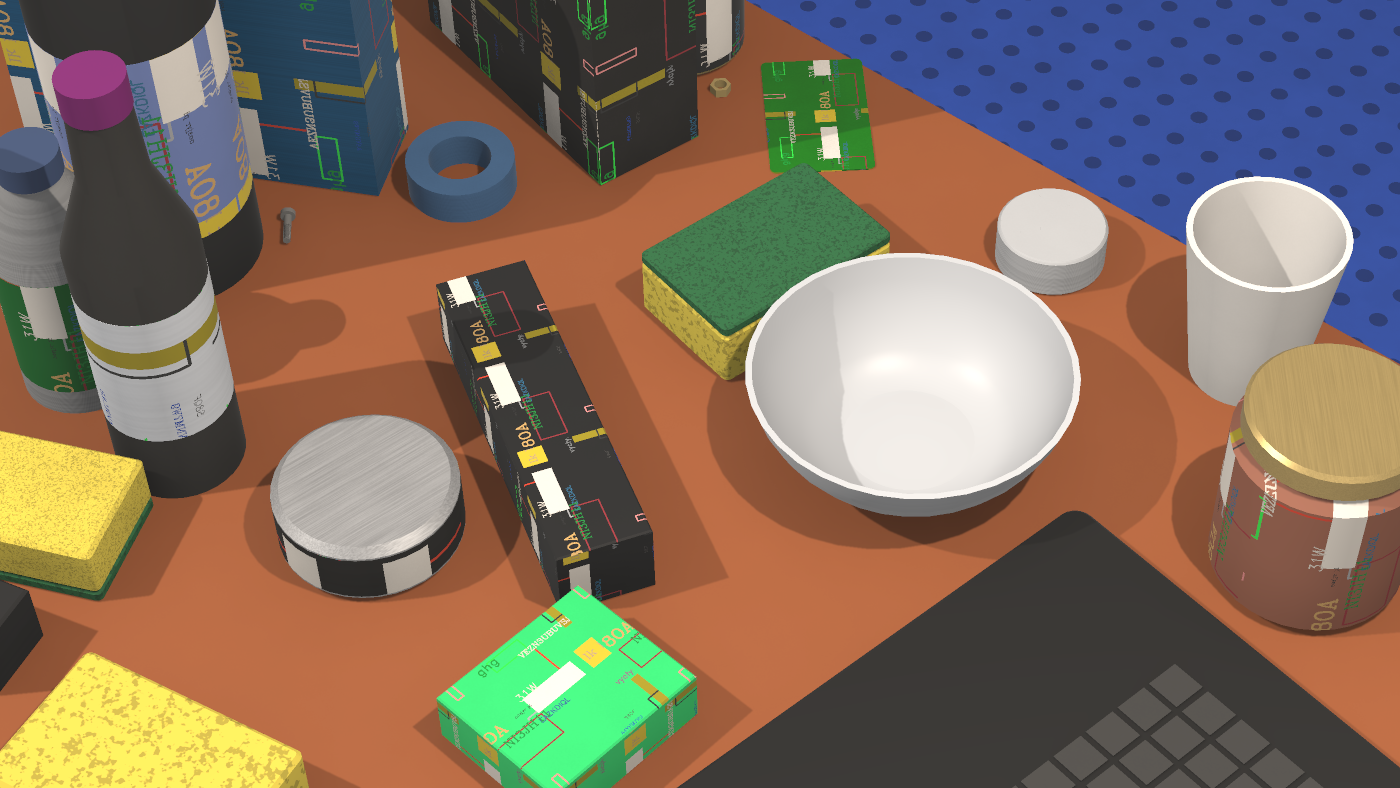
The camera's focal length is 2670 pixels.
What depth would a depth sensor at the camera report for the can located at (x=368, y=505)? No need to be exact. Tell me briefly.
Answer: Looks like 118 cm.
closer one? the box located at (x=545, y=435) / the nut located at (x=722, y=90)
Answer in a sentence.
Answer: The box sits closer.
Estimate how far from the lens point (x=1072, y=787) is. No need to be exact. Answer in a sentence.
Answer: I'd say 110 cm.
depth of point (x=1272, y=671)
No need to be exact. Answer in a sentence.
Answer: It's roughly 114 cm from the lens.
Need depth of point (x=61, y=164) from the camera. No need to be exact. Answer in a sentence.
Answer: It's 119 cm away.
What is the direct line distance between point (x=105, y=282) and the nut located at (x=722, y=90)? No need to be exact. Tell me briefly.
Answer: About 40 cm apart.
